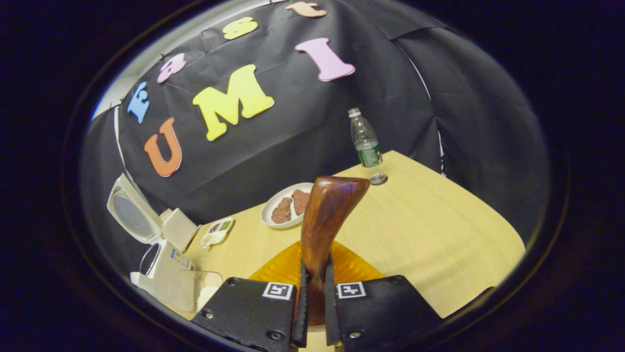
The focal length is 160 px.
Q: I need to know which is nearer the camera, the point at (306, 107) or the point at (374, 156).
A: The point at (374, 156).
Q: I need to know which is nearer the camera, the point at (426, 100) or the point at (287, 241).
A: The point at (287, 241).
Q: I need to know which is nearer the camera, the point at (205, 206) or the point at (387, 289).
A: The point at (387, 289).
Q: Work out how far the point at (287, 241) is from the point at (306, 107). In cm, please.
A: 55.4 centimeters.
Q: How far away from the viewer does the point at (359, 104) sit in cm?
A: 58.6 centimeters.
